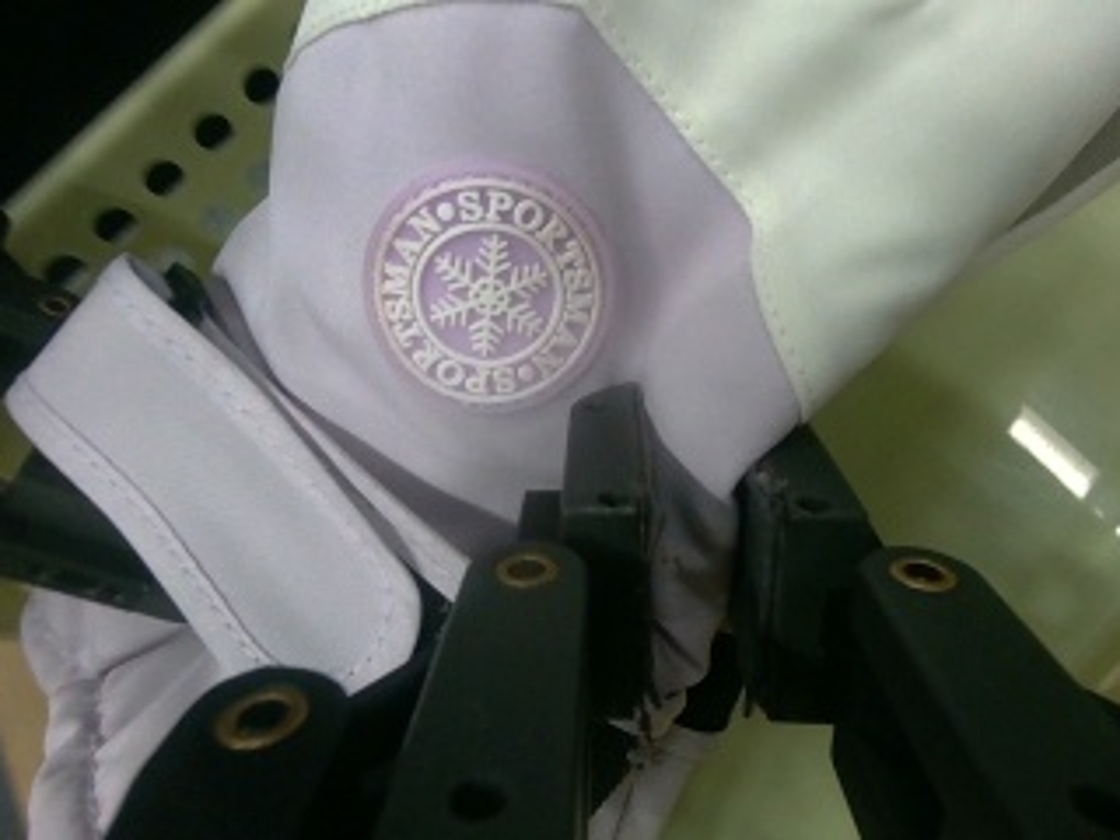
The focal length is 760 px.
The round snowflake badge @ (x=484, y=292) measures 1.1 inches across.
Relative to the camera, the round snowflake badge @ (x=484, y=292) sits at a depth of 3.6 inches.
